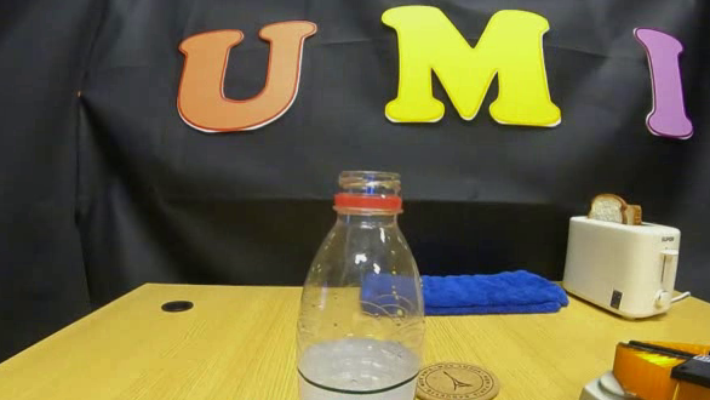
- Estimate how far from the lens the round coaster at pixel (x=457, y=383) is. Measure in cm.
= 31.1
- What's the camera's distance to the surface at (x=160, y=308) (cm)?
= 52.0
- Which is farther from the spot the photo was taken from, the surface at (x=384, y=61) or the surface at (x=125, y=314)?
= surface at (x=384, y=61)
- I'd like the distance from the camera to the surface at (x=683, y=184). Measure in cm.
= 60.4
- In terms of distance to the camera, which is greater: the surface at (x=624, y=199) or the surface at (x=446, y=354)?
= surface at (x=624, y=199)
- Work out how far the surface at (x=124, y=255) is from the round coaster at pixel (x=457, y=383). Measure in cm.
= 71.7
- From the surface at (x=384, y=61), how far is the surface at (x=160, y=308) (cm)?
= 63.8
